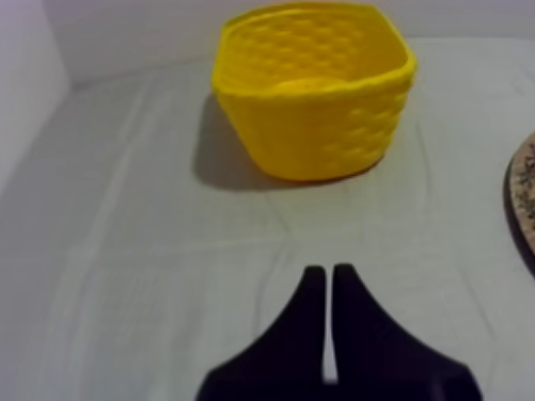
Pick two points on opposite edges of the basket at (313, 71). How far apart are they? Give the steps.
True span: about 17.5 cm
Edge pixels: (215, 91), (407, 91)
Apparent span = 407 - 215 = 192 px
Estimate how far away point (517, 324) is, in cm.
28.6
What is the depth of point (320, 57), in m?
0.534
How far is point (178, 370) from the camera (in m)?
0.282
